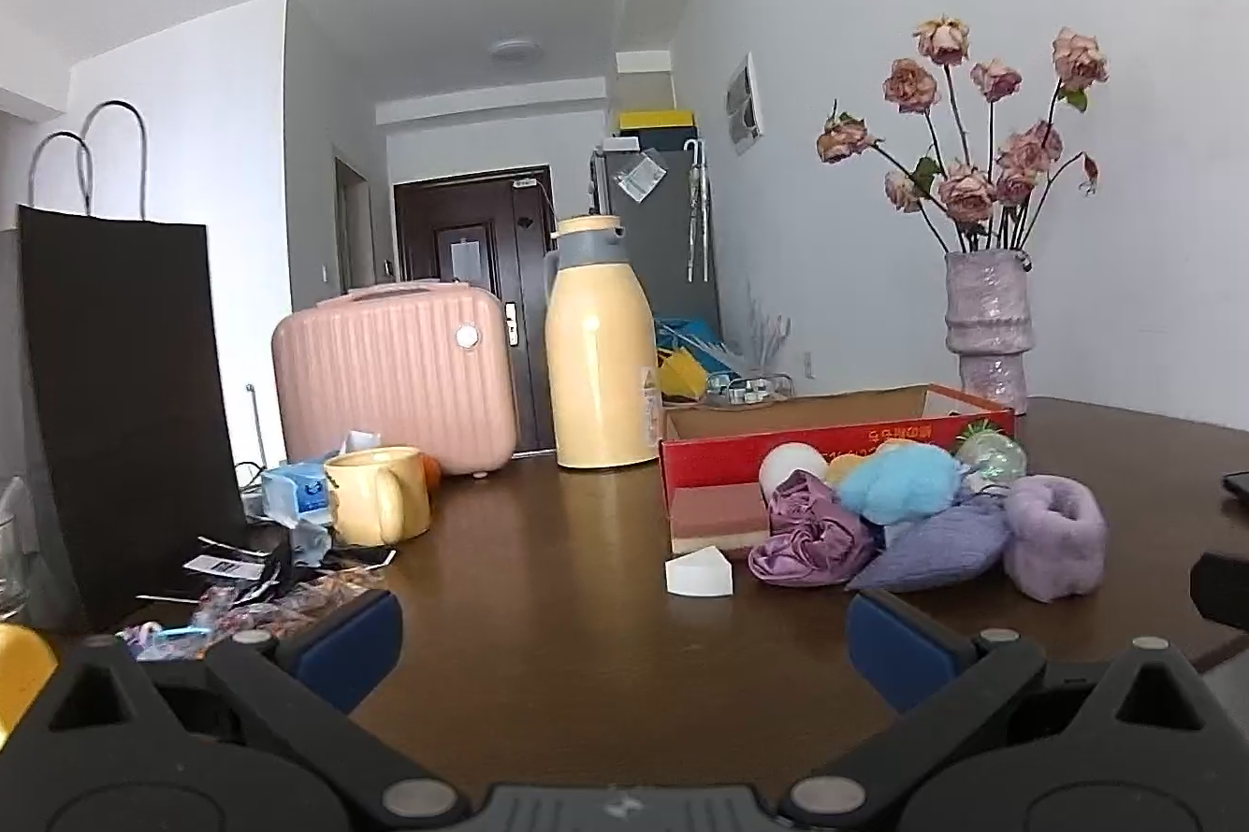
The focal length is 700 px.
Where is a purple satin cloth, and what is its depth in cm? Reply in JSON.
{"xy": [820, 545], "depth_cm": 40.3}
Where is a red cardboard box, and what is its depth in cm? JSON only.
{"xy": [706, 443], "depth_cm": 58.9}
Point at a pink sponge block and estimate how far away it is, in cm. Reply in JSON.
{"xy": [727, 515], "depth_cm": 49.4}
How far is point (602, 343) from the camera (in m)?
0.84
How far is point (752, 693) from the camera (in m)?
0.30
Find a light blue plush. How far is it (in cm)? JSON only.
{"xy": [904, 481], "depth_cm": 41.7}
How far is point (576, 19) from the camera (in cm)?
349.5
